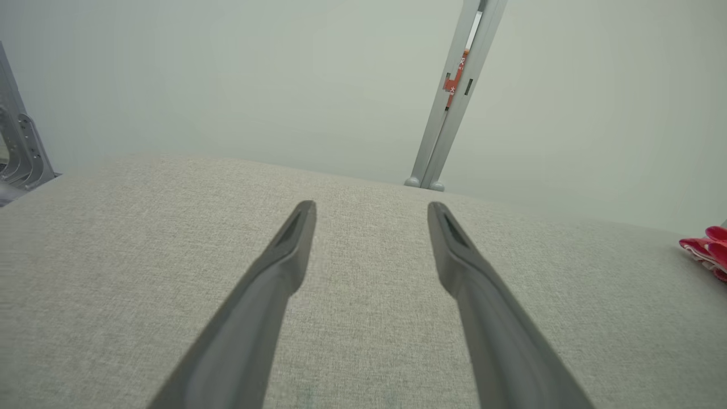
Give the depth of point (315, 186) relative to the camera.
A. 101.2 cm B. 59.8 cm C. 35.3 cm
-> C.
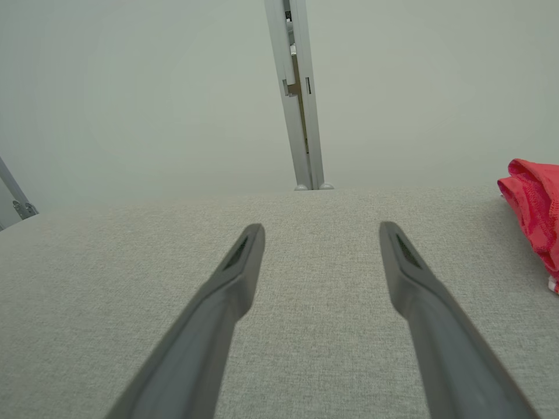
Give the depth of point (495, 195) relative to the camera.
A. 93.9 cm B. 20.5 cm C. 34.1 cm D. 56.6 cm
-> C.
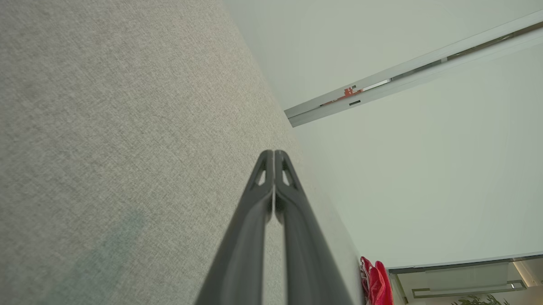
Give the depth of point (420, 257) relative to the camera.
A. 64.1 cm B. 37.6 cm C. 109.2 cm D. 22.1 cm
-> C.
